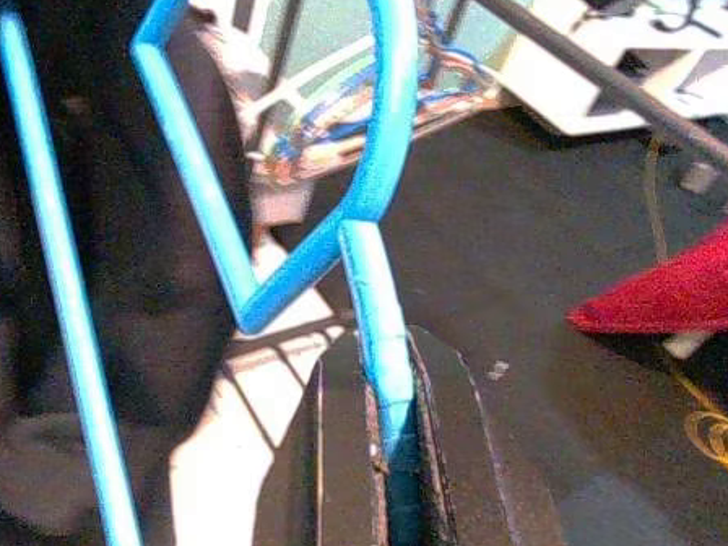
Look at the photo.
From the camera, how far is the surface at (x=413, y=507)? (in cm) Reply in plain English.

In camera coordinates, the surface at (x=413, y=507) has a depth of 7.6 cm.

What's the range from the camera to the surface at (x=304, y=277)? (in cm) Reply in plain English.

The camera sees the surface at (x=304, y=277) at a depth of 11.5 cm.

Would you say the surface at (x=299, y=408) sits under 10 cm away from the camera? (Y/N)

Y

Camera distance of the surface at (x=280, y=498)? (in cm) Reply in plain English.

Relative to the camera, the surface at (x=280, y=498) sits at a depth of 7.3 cm.

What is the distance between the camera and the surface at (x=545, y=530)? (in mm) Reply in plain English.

The estimated depth of the surface at (x=545, y=530) from the camera is 70 mm.

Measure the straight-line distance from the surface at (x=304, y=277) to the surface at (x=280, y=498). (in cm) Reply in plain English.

Measured in 3D, the distance from the surface at (x=304, y=277) to the surface at (x=280, y=498) is 4.9 cm.

